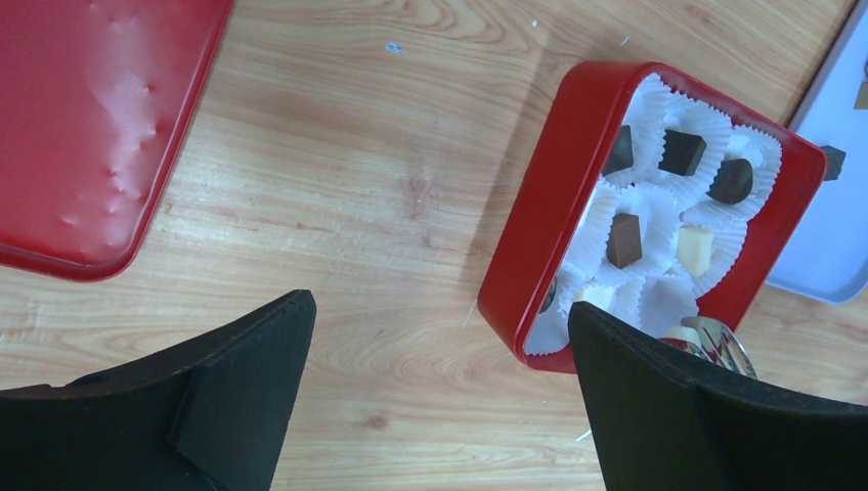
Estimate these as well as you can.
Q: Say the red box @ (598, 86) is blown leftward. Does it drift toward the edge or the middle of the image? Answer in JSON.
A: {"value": "the middle"}
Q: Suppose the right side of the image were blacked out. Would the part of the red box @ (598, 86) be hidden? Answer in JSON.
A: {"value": "yes"}
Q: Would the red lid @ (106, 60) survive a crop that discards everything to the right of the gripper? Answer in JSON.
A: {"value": "yes"}
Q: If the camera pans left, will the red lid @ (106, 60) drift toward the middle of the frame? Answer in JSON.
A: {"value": "yes"}
